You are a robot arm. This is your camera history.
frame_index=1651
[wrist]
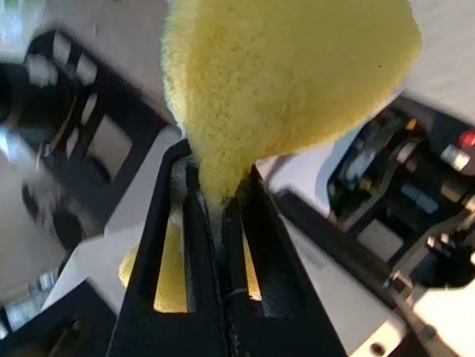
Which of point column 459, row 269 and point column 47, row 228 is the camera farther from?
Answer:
point column 47, row 228
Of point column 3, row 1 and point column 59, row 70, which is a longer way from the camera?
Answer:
point column 3, row 1
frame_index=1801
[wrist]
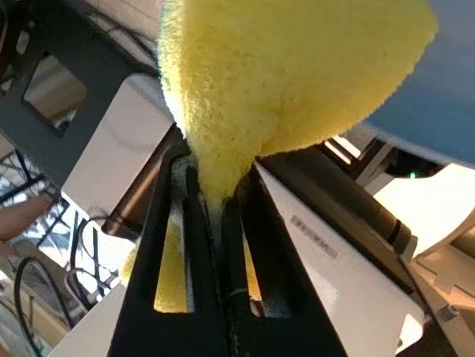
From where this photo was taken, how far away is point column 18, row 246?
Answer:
~202.0 centimetres
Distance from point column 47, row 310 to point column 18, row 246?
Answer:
~48.2 centimetres
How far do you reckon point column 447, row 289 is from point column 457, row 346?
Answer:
~91.4 centimetres
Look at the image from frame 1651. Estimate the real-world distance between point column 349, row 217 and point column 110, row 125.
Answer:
~62.5 centimetres
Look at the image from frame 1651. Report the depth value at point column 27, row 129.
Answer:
~54.4 centimetres
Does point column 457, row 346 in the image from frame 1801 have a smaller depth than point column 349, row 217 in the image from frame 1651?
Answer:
yes
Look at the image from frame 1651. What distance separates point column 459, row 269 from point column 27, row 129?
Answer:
~88.5 centimetres
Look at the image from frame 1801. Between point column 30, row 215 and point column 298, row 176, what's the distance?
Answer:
~199.7 centimetres
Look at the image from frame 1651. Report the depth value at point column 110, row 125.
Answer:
~56.1 centimetres
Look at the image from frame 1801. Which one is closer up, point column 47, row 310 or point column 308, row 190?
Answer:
point column 308, row 190
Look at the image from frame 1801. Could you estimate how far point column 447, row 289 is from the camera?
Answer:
~124.1 centimetres
